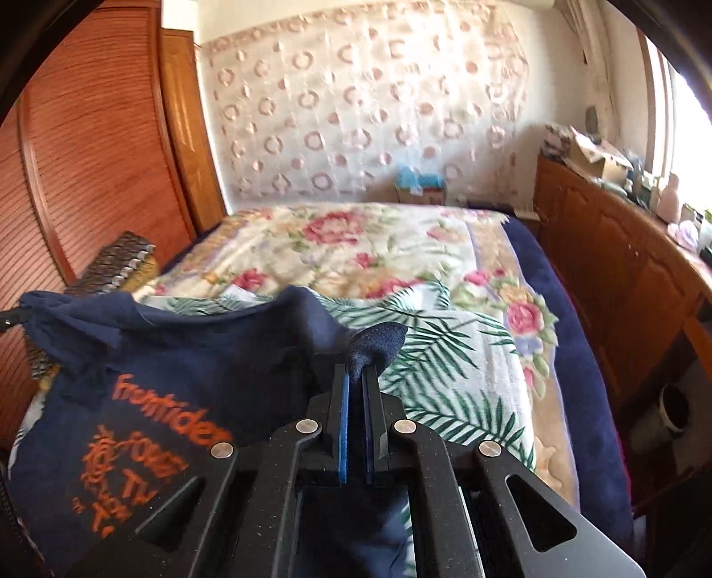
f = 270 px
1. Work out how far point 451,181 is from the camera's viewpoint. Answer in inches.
About 62.9 inches from the camera.
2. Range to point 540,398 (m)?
Somewhere near 0.435 metres.
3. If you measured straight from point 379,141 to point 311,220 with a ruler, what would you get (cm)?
Estimated: 87.0 centimetres.
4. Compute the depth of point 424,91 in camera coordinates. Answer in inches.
That's 50.1 inches.
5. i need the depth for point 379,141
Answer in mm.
Its depth is about 1551 millimetres.
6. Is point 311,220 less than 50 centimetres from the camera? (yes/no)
No.
